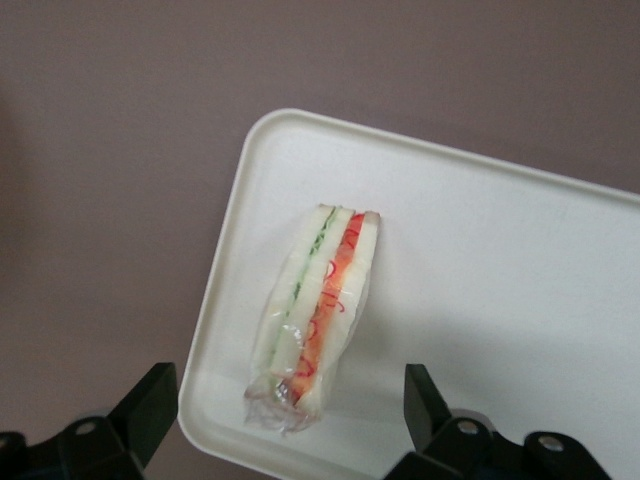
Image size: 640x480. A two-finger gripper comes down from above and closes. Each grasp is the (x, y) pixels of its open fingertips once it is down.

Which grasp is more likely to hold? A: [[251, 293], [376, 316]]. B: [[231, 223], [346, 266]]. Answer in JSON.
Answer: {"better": "A", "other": "finger_hits_object"}

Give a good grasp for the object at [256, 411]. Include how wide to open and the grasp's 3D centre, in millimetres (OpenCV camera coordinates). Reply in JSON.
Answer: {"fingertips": [[240, 305], [370, 358]], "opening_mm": 83, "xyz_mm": [-11, 51, 229]}

